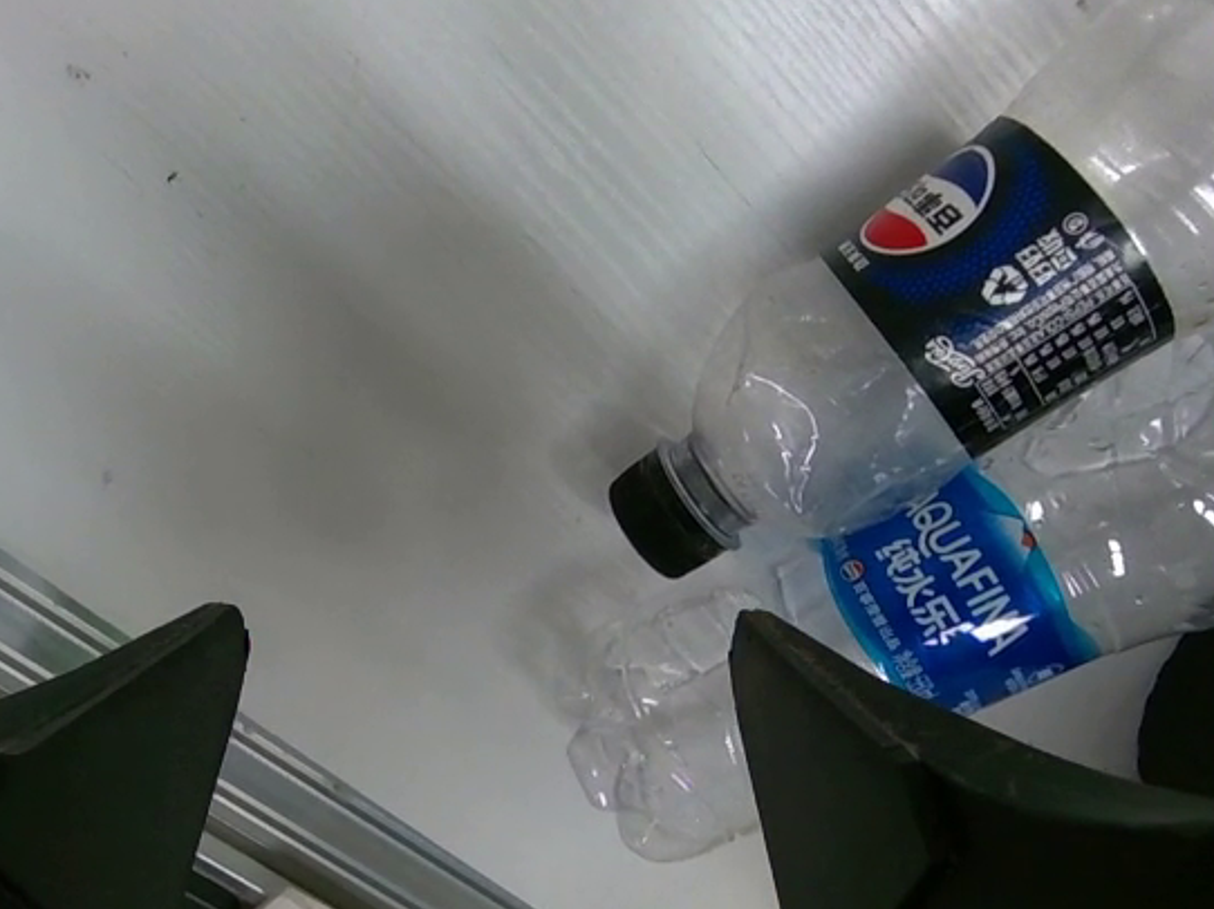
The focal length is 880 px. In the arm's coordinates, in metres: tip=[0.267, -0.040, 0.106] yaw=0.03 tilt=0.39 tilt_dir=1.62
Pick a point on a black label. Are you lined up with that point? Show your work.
Black label: at (995, 274)
Spot straight below the gripper: (500, 416)
Gap right in the image ~ 0.092 m
Gap up in the image ~ 0.051 m
Image right, in the arm's axes = (cos(yaw), sin(yaw)) = (cos(0.03), sin(0.03)) = (1.000, 0.030)
Image up, in the arm's axes = (-sin(yaw), cos(yaw)) = (-0.030, 1.000)
Move = gap right * image right + gap up * image up = 0.092 * (1.000, 0.030) + 0.051 * (-0.030, 1.000) = (0.090, 0.054) m
Target = tip + move = (0.267, -0.040) + (0.090, 0.054) = (0.357, 0.014) m
Length of the move = sqrt(0.090**2 + 0.054**2) = 0.105 m
Lined up (within 0.02 m)? 0.105 >= 0.02, so no
